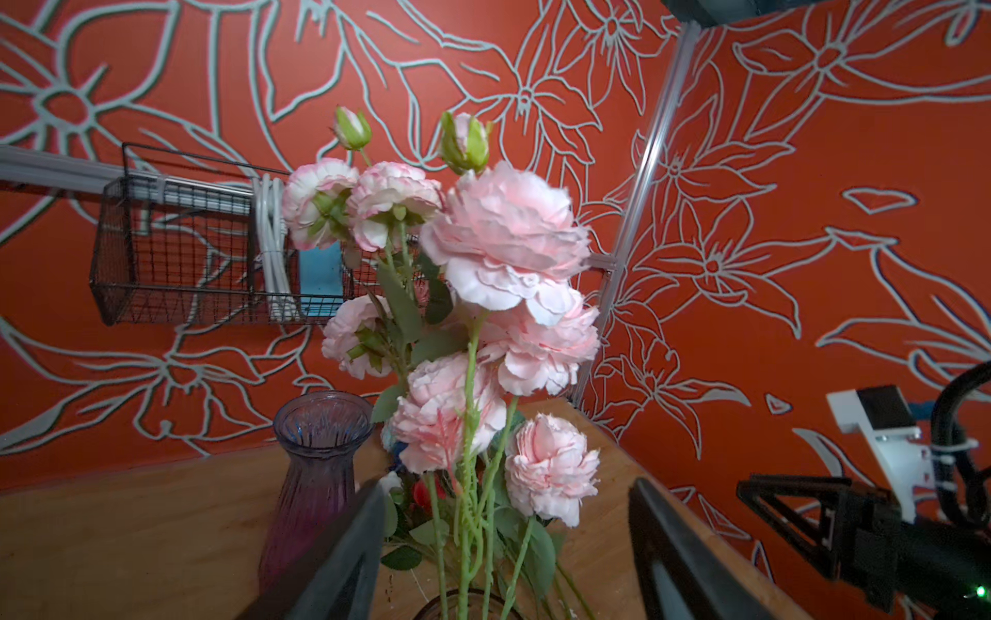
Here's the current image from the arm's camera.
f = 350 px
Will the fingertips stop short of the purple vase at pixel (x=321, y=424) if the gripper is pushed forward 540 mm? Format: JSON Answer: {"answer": false}
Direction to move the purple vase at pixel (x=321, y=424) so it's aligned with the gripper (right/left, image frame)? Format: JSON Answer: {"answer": "right"}
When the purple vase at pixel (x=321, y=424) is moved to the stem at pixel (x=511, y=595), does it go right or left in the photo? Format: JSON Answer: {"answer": "right"}
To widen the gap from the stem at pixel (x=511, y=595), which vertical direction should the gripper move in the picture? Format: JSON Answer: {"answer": "up"}
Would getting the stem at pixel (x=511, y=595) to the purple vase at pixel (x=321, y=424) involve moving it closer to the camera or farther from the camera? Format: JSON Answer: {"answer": "farther"}
